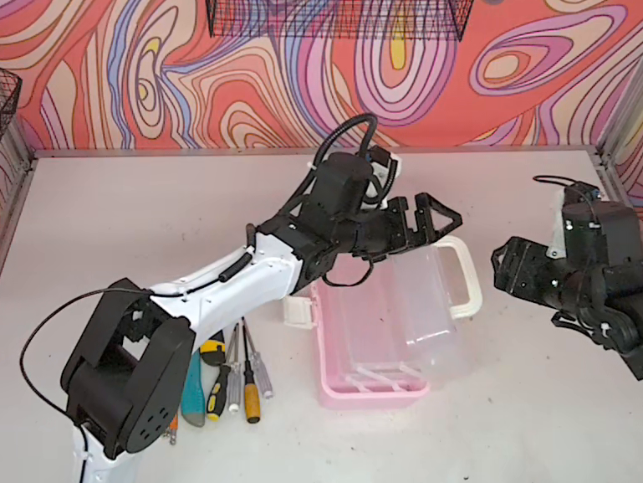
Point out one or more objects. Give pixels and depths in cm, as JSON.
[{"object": "orange handled screwdriver", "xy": [253, 396], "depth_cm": 89.5}, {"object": "clear handled screwdriver", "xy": [259, 372], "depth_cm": 94.1}, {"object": "black yellow small screwdriver", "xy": [214, 398], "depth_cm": 88.6}]
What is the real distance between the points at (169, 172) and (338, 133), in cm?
62.1
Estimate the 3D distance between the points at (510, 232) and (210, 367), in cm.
59.2
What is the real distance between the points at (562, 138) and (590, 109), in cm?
8.5
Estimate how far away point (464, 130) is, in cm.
125.8
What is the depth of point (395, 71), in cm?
115.4
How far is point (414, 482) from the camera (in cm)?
83.6
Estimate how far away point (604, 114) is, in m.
1.233
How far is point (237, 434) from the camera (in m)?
0.887
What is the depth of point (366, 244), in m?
0.768
